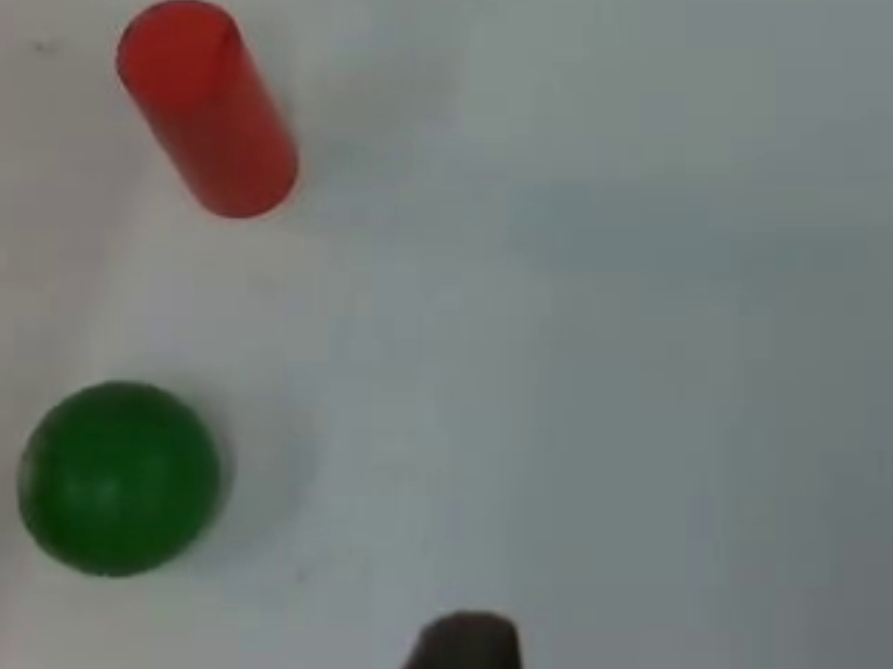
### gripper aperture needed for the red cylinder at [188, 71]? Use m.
0.027 m.

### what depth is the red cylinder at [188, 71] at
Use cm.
39.4 cm.

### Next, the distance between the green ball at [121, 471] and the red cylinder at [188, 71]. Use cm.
9.3 cm.

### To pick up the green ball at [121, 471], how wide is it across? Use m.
0.044 m.

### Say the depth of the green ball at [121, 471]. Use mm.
381 mm.

